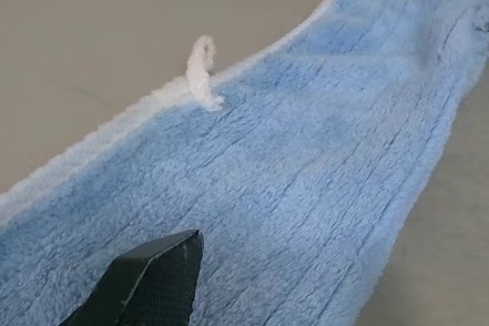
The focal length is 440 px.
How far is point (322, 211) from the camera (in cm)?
14.7
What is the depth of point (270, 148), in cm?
17.2
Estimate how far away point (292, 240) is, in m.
0.14
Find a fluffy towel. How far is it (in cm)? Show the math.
Location: (299, 180)
Opposite edges: (84, 140), (367, 297)
Span in the image = √((367 − 84)² + (297 − 140)²) = 324 px
Actual span ≈ 11.1 cm
Depth = focal length × actual span ÷ span in the image = 440 × 11.1 ÷ 324 = 15.1 cm
